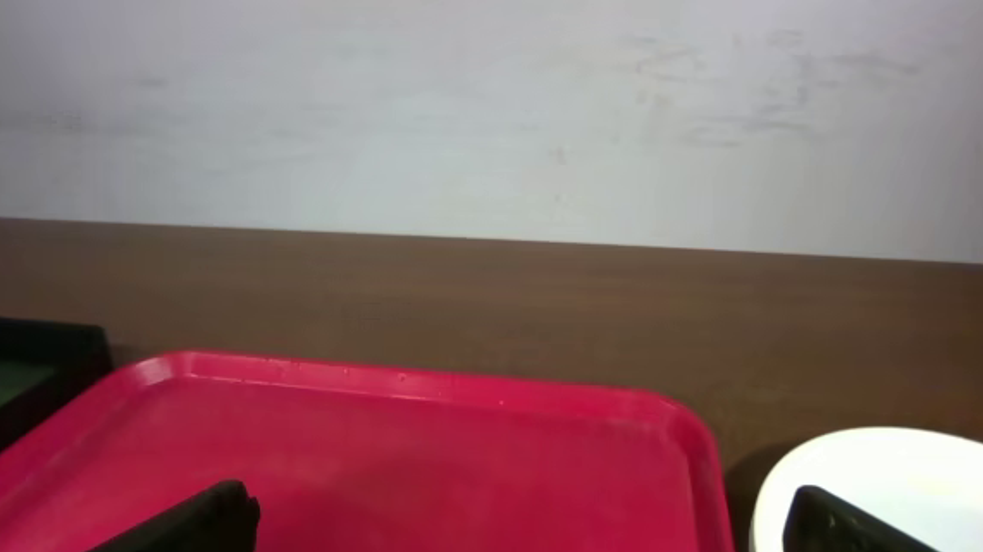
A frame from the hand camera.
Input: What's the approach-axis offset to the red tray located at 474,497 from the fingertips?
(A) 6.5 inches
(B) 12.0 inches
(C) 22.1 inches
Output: A
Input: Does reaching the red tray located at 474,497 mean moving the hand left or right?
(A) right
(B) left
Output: B
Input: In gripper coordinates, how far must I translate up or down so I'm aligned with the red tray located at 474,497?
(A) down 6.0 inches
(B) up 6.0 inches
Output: A
